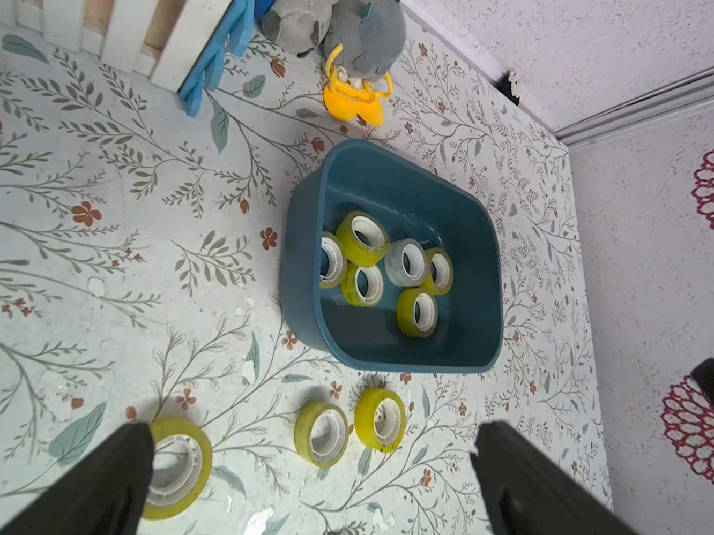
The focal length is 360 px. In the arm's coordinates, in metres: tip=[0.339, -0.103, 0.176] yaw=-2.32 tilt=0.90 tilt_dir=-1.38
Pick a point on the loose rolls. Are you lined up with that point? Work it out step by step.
Loose rolls: pixel (176, 468)
Where the gripper would land if it went straight down: (158, 372)
Offset right in the picture ≈ 0.014 m
Offset up in the picture ≈ -0.054 m
Picture right, in the arm's axes = (cos(yaw), sin(yaw)) = (cos(-2.32), sin(-2.32)) = (-0.681, -0.732)
Picture up, in the arm's axes = (-sin(yaw), cos(yaw)) = (0.732, -0.681)
Move = offset right × picture right + offset up × picture up = 0.014 × (-0.681, -0.732) + (-0.054) × (0.732, -0.681) = (-0.049, 0.027) m
Goal = tip + move = (0.339, -0.103) + (-0.049, 0.027) = (0.290, -0.076) m
Distance to move = √((-0.049)² + 0.027²) = 0.056 m
Lined up (within 0.02 m)? 0.056 ≥ 0.02, so no
